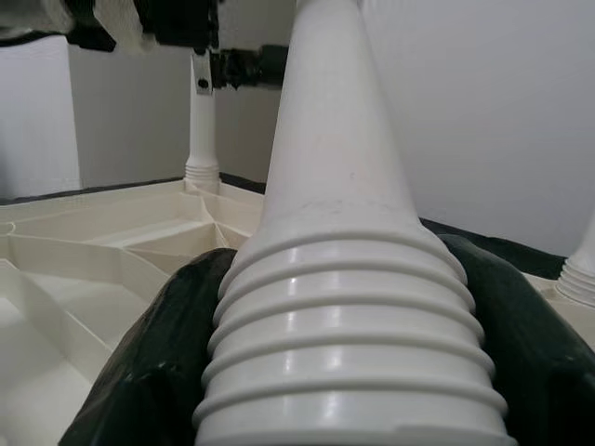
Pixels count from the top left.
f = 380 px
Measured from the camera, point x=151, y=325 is 6 cm away.
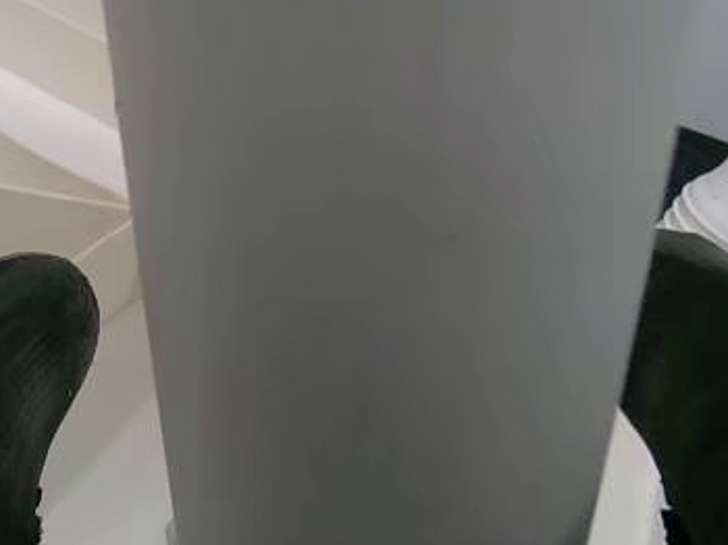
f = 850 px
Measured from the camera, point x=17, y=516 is 7 cm away.
